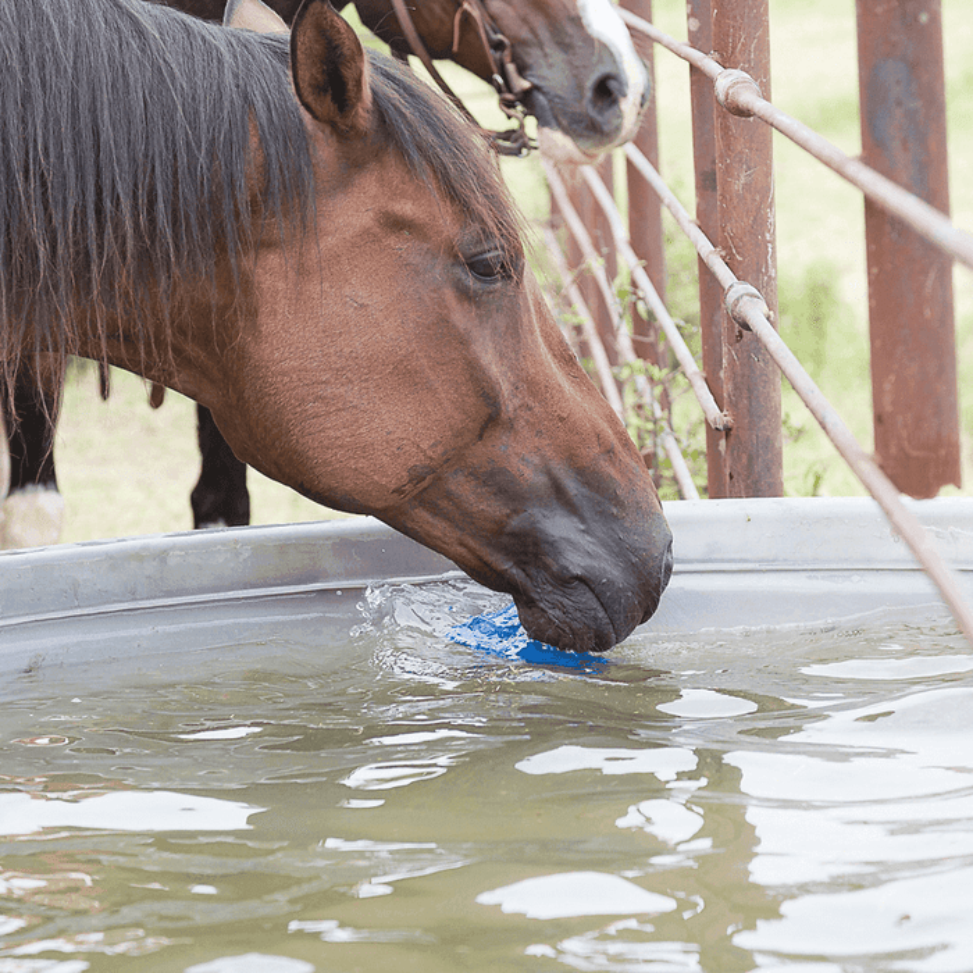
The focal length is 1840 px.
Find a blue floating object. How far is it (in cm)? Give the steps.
Pixel: (516, 641)
Edge pixels: (455, 626), (605, 666)
Size in pixels = sqrt((605 - 455)^2 + (666 - 626)^2) = 155 px
Actual size ≈ 13.0 cm
Distance = focal length * actual size / size in pixels = 1840 * 13.0 / 155 = 154.3 cm
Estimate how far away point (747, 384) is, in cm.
171.2
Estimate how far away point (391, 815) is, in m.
1.158
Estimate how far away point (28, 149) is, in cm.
127.7
